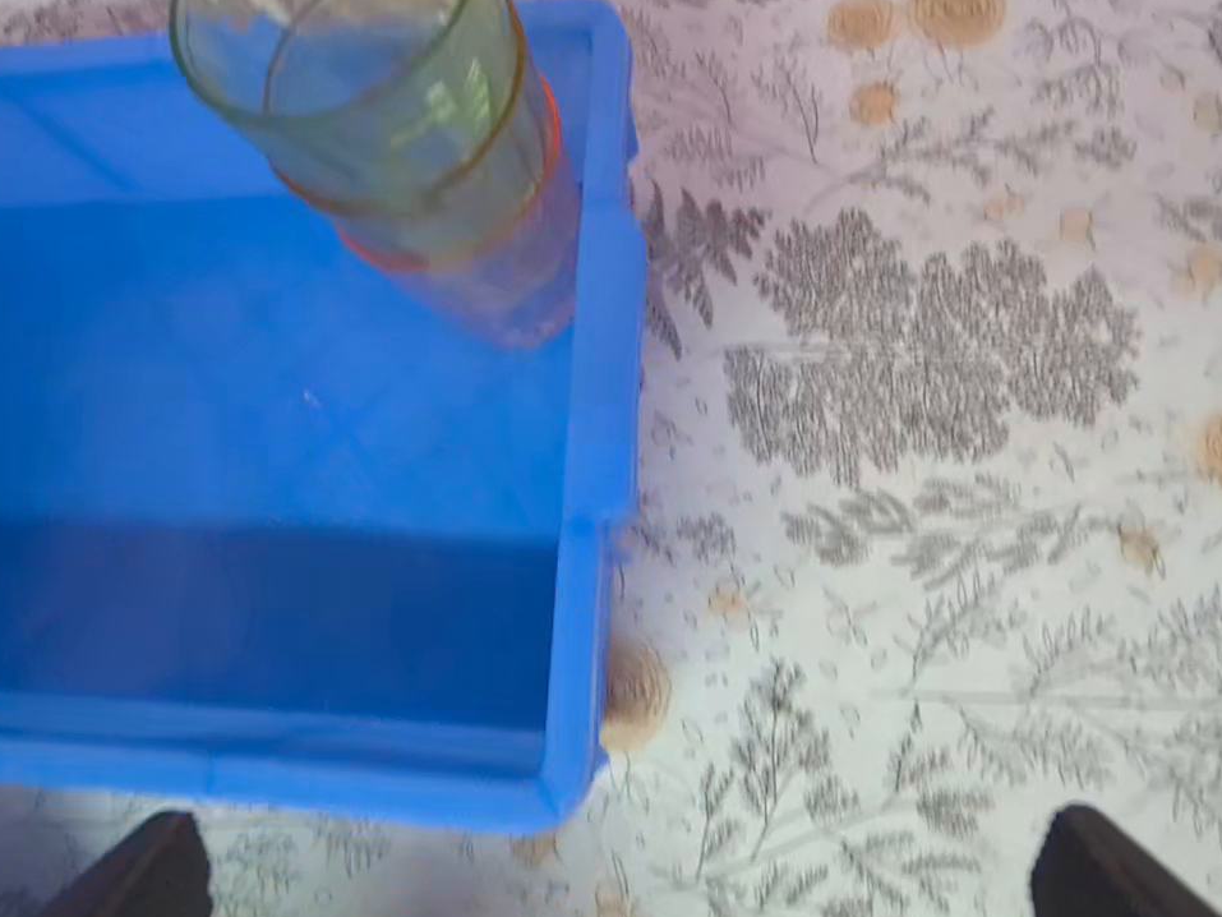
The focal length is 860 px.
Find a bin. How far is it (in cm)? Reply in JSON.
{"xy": [75, 755], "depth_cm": 25.0}
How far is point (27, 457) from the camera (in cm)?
39.2
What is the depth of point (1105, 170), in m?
0.34
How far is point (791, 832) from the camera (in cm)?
29.9
